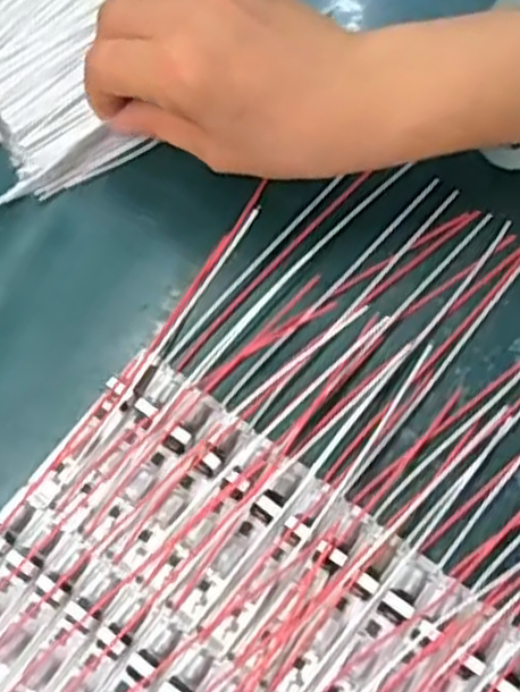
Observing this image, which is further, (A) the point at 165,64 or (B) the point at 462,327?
(B) the point at 462,327

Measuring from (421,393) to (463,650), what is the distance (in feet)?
0.33

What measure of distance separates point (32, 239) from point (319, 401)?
0.15 metres

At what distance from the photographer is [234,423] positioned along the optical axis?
0.36 m

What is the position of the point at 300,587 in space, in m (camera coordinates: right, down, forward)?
(0.015, 0.092, 0.338)

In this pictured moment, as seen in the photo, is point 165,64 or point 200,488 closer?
point 165,64

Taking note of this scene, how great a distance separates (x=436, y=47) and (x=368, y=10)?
0.319 feet

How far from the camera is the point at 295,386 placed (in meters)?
0.37

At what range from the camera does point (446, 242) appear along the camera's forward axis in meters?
0.39

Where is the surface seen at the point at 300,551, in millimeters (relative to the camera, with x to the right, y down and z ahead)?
(15, 79, 342)

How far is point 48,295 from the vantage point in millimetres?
381

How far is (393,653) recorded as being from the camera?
33.2cm

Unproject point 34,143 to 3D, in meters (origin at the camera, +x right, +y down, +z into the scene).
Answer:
(-0.102, -0.092, 0.393)

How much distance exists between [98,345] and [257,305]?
0.07 meters

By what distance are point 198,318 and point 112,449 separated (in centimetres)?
6.8

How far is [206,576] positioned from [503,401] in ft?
0.46

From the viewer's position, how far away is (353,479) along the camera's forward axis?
14.11 inches

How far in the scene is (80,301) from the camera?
0.38 metres

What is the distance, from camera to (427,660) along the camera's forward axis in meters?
0.33

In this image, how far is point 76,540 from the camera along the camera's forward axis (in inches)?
13.48

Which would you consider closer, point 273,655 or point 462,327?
point 273,655
